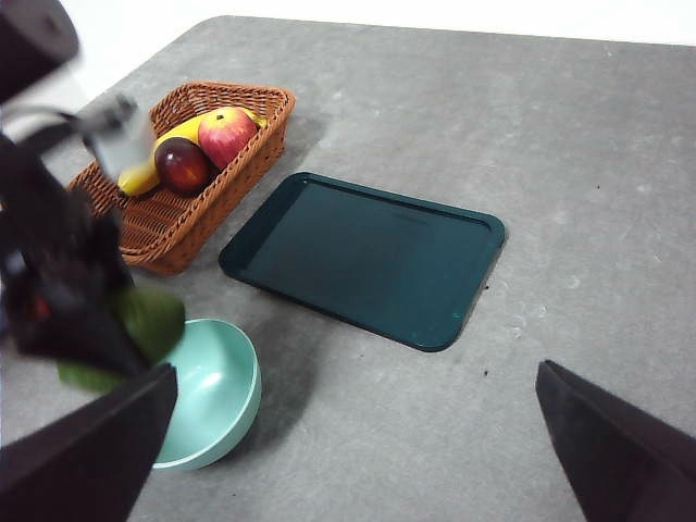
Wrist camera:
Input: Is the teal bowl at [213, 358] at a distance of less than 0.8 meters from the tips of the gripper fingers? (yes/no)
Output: yes
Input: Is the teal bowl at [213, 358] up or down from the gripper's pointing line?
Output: down
